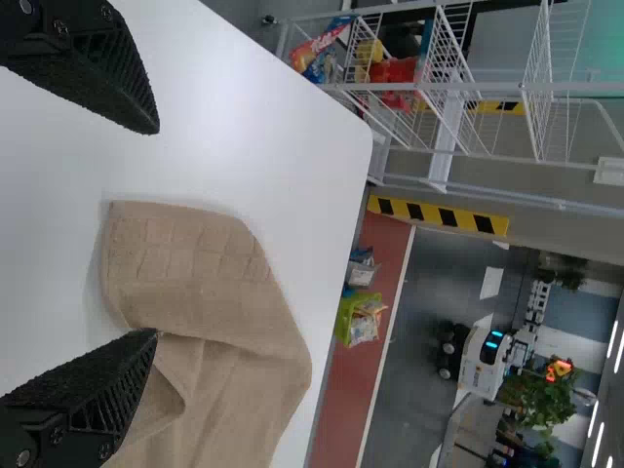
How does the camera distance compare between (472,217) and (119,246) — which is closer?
(119,246)

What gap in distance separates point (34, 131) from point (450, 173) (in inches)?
83.64

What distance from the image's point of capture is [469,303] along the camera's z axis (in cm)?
553.5

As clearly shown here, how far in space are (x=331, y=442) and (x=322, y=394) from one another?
50.6 centimetres

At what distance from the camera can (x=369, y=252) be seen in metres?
2.298

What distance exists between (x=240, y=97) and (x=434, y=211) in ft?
6.301

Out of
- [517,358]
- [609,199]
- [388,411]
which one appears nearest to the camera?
[609,199]

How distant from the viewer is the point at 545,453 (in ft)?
25.515

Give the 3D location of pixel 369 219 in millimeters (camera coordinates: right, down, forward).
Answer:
(367, -66, 2443)

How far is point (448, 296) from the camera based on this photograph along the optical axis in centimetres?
447.2

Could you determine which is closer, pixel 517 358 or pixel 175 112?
pixel 175 112

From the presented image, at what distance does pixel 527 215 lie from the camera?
6.142ft

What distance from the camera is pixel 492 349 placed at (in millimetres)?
4284

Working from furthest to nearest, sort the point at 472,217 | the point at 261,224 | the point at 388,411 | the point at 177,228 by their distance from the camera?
the point at 388,411 > the point at 472,217 > the point at 261,224 > the point at 177,228

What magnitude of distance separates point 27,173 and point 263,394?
37.1cm

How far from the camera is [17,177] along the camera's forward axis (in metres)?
0.240

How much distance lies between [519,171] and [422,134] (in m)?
0.558

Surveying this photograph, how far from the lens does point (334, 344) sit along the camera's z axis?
2.380 m

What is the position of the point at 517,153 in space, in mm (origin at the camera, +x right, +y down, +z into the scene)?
(1046, -390, 1931)

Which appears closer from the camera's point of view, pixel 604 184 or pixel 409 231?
pixel 604 184

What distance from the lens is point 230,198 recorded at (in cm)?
38.9

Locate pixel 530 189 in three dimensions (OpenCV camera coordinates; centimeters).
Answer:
(108.9, -20.2, 188.7)

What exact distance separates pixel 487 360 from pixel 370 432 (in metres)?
1.874
